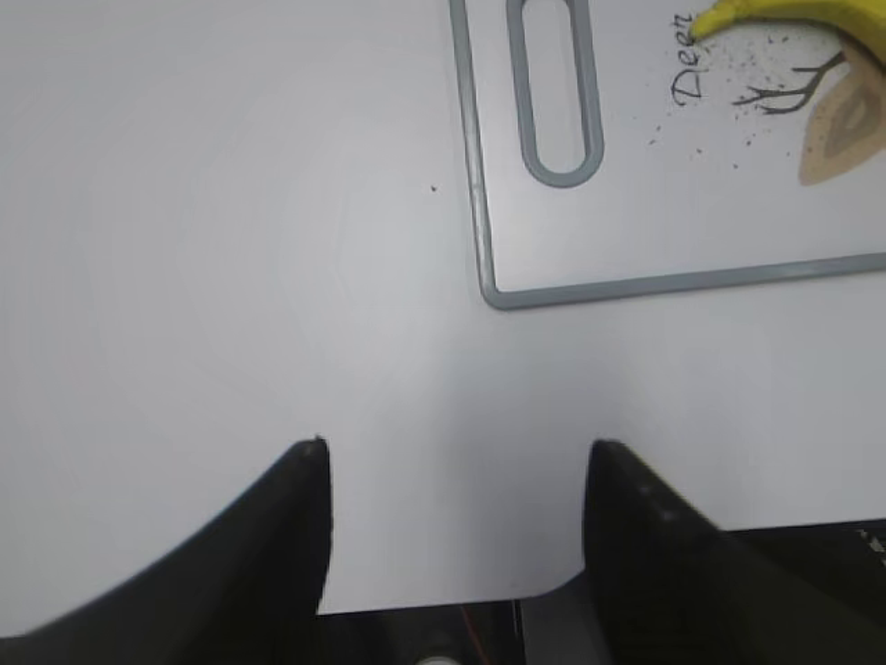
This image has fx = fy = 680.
remaining fingertip advance to the banana? Reply in plain English. Roughly 24.4 cm ahead of the tips.
in my own camera frame should I move up or down so I'm pointing straight at the banana
Reply in plain English. That's a move up.
What lateral offset separates the banana from the gripper's fingertips? Reply in plain English. Close to 18.6 cm right.
